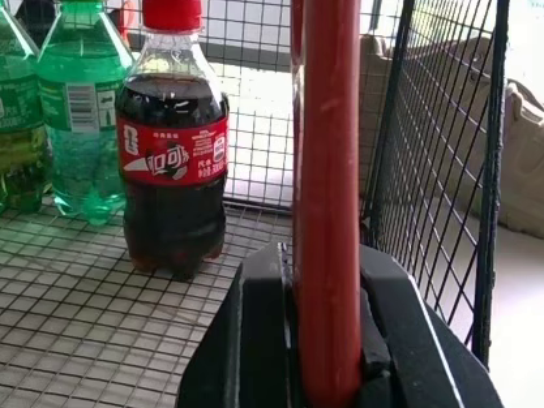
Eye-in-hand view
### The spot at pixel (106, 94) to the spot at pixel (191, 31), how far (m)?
0.080 m

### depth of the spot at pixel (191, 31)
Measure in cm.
26.0 cm

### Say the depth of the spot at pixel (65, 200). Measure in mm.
340 mm

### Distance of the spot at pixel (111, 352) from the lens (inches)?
9.6 in

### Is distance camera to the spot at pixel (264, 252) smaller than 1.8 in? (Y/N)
N

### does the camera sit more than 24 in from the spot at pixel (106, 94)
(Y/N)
N

